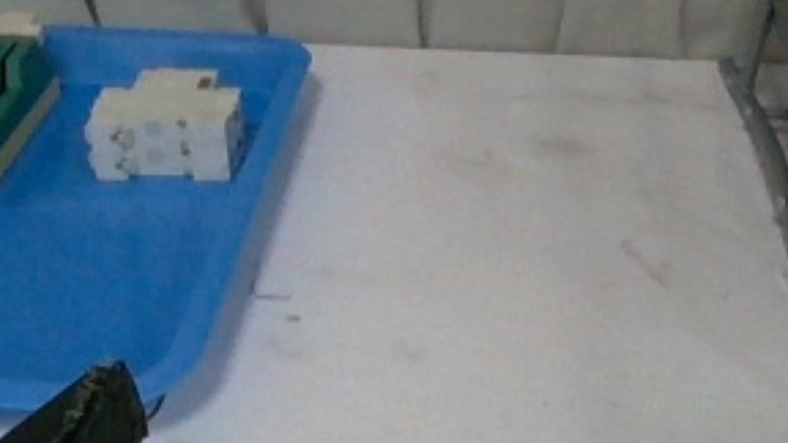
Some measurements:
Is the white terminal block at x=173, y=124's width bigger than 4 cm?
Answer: yes
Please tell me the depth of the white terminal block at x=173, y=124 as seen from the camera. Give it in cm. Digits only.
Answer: 58.9
